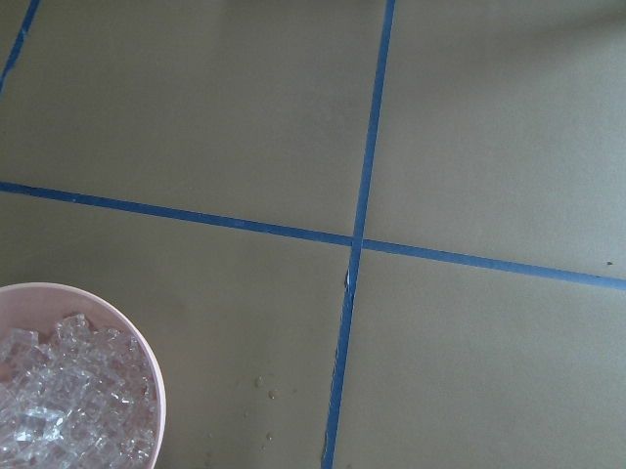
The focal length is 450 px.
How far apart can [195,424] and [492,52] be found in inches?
19.97

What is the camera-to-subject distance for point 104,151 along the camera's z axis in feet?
1.547

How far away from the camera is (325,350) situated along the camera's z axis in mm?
431

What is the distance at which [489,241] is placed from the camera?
465 mm

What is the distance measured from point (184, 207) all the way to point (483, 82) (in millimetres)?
358

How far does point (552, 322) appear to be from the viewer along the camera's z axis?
1.467 feet

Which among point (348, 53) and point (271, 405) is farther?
point (348, 53)

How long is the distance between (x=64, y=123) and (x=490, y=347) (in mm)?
493

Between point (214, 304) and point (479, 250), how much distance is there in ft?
0.891

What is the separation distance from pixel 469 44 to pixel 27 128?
0.495 meters

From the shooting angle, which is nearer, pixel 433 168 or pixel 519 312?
pixel 519 312

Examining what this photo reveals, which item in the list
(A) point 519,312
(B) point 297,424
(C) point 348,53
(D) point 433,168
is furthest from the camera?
(C) point 348,53

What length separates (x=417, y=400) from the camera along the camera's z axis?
0.424m

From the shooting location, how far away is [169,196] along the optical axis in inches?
18.21

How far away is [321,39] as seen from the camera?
1.693ft

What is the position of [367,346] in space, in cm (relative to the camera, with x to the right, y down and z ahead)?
(5.1, 10.9, 43.4)

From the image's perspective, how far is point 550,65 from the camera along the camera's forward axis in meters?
0.520

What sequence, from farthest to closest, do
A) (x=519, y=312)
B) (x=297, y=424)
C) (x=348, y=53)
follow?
1. (x=348, y=53)
2. (x=519, y=312)
3. (x=297, y=424)

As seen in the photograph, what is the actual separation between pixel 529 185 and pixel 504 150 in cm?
4.6

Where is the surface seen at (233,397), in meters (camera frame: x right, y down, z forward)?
(-0.075, 0.152, 0.417)

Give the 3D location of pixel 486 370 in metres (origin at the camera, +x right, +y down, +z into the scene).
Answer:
(0.165, 0.132, 0.433)

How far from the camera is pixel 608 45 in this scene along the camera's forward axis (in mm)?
531

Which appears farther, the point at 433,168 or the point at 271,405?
the point at 433,168
